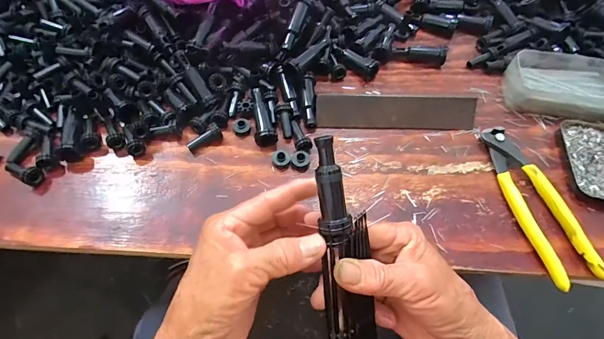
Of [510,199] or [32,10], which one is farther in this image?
[32,10]

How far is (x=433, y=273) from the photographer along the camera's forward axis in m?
0.241

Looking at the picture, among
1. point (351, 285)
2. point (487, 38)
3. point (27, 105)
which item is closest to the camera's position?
point (351, 285)

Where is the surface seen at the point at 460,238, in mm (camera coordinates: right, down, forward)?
(151, 66, 331)

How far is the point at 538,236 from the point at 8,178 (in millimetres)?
510

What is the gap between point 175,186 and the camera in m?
0.350

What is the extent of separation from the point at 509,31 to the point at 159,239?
48.5 centimetres

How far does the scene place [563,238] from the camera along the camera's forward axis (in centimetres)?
33.2

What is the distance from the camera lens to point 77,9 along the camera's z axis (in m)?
0.412

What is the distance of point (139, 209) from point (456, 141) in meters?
0.338

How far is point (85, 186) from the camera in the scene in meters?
0.346

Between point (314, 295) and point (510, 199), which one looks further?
point (510, 199)

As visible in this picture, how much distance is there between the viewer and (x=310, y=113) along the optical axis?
384mm

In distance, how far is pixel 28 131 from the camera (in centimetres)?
35.6

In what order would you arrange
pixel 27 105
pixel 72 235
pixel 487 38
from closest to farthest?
pixel 72 235, pixel 27 105, pixel 487 38

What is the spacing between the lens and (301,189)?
265mm

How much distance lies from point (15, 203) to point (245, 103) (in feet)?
0.798

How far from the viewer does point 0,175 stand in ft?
1.137

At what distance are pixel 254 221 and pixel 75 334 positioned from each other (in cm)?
106.1

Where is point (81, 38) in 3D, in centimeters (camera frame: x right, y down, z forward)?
(-25.4, -15.1, 40.0)

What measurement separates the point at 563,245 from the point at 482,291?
6.28 inches

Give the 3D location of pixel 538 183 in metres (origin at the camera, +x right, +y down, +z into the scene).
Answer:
(0.238, 0.014, 0.350)

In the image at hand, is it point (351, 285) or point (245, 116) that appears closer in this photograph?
point (351, 285)
